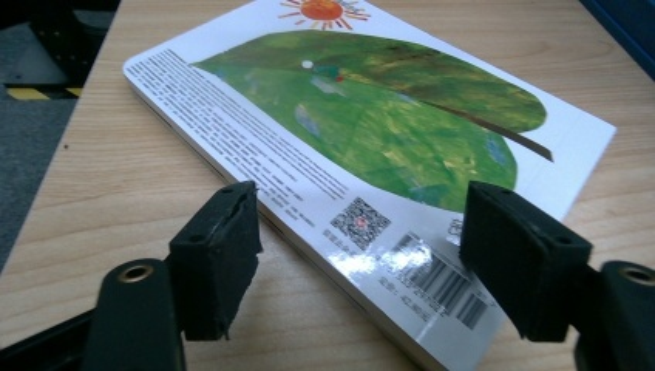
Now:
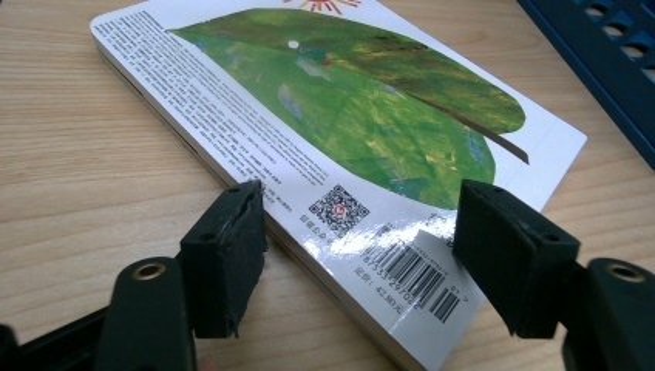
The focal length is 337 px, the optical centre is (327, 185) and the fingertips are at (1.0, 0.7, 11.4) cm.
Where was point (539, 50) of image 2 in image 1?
[612, 58]
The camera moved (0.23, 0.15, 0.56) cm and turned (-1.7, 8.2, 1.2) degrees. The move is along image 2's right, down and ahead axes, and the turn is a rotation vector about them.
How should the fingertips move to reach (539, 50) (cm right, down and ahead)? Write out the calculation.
Same point in image 1: (612, 58)
Lens distortion: small
With the camera's turn undone = (612, 58) rotated by (1.7, -8.2, -1.2) degrees = (538, 55)
Parallax in y = 55 − 50 = 5 px, too small to triangulate
Depth ≈ 20.4 cm
Right of the camera ≈ 13.0 cm
Down from the camera ≈ -8.3 cm
Offset = (right, down, depth) − fingertips = (13.0, -8.3, 20.4) − (1.0, 0.7, 11.4) = (12.0, -9.0, 9.0) cm
Is that point where the fingertips would close? no
